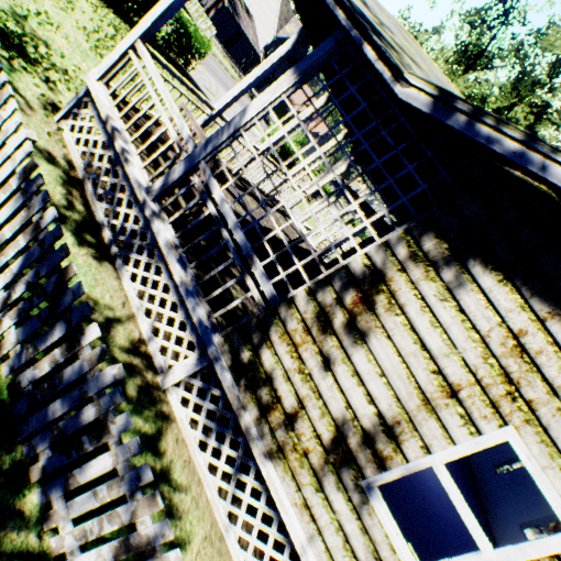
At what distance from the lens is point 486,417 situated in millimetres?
3576

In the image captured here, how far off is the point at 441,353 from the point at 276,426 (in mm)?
2034

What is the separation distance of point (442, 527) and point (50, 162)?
463 inches

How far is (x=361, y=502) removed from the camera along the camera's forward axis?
3.95 metres

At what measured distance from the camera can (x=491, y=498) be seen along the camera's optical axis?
16.9 metres

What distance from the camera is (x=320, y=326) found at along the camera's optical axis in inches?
163

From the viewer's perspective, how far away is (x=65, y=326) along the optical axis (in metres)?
2.90

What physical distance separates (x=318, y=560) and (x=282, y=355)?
7.28ft

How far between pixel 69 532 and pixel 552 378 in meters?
4.31

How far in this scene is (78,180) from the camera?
5590mm

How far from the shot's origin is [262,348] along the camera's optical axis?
4.39 meters

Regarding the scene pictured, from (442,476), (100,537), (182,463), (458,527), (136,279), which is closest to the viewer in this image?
(100,537)

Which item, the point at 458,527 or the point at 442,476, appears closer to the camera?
the point at 442,476

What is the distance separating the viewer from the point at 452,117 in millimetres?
3238

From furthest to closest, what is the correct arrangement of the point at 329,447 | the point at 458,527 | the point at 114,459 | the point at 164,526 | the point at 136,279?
1. the point at 458,527
2. the point at 136,279
3. the point at 329,447
4. the point at 114,459
5. the point at 164,526

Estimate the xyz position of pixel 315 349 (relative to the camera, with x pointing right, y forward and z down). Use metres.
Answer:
(0.39, 4.16, 0.78)

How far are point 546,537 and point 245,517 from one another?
10.0ft

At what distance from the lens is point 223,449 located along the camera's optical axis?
462 centimetres

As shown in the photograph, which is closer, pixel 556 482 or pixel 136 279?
pixel 556 482

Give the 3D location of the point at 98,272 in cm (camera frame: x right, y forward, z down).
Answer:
(-265, 495, -13)

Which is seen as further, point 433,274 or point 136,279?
point 136,279

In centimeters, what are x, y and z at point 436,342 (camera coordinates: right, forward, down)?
(157, 373, 62)

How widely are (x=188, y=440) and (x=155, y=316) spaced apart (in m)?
1.75
